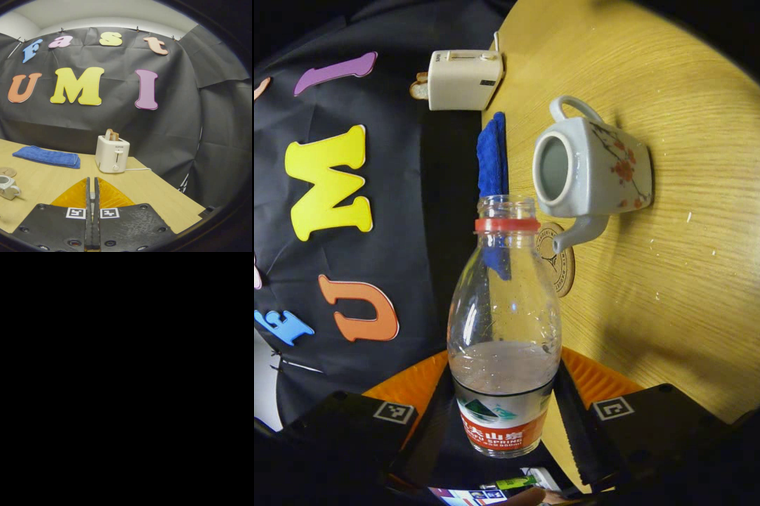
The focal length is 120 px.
- camera distance difference the white toaster near (112,154) vs the table near (155,196): 14.9 cm.
- camera distance difference pixel (10,97) vs the folded blue towel near (46,157): 8.8 cm.
- camera distance difference pixel (42,77) vs pixel (49,184): 35.2 cm.
- camera distance difference pixel (108,104) vs the coaster near (5,172): 50.3 cm.
- pixel (67,146) distance from lens: 65.6 cm.
- depth reading for pixel (59,131): 62.8 cm.
- depth reading for pixel (50,137): 61.6 cm.
